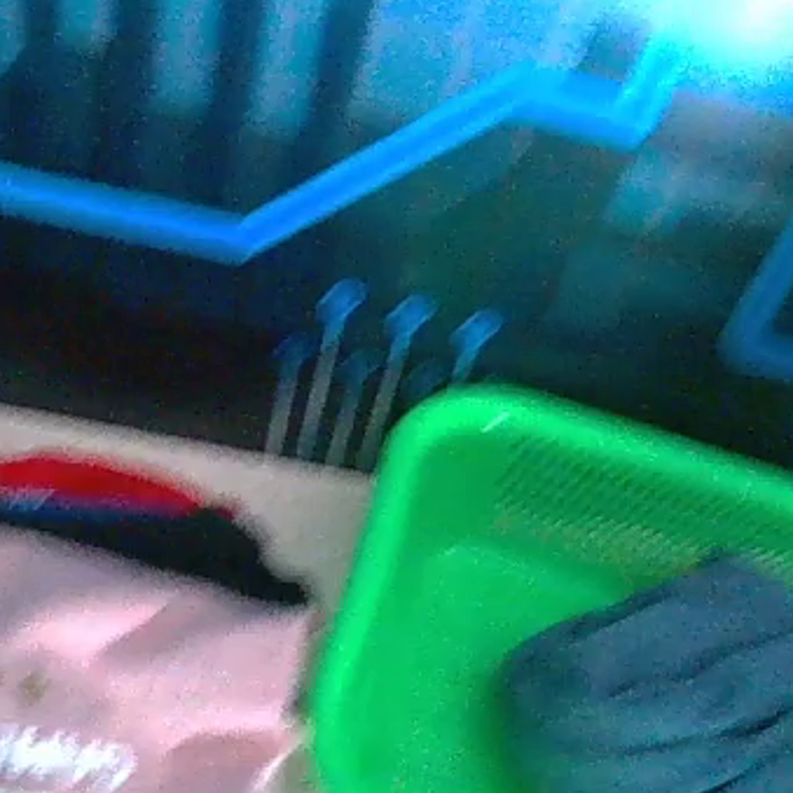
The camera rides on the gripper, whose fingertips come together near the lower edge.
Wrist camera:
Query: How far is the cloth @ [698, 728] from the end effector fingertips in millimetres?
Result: 352
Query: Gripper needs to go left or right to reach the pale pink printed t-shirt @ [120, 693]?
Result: left
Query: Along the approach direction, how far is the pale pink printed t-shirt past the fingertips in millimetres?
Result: 173
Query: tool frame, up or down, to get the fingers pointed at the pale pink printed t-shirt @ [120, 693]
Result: down
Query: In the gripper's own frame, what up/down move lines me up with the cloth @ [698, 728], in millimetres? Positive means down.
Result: 229
